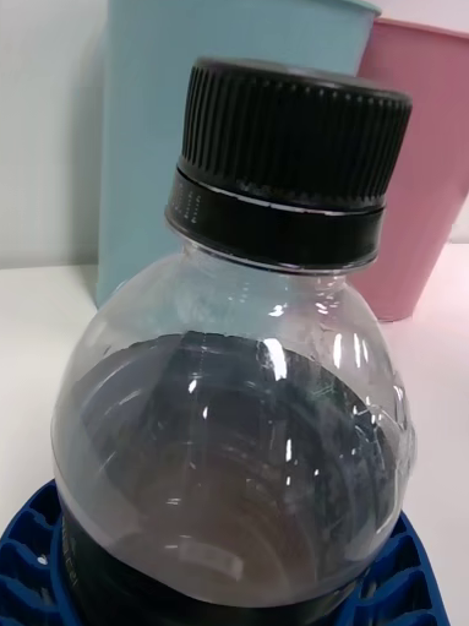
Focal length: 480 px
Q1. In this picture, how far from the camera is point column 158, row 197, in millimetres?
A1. Approx. 283 mm.

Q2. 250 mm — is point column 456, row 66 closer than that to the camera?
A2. No.

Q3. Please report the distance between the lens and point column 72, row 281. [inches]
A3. Approx. 15.6 in.

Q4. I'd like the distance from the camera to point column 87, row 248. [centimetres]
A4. Approx. 42.2 cm.

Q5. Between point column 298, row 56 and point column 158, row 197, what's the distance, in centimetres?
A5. Approx. 10.5 cm.

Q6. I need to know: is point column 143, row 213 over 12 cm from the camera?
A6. Yes.

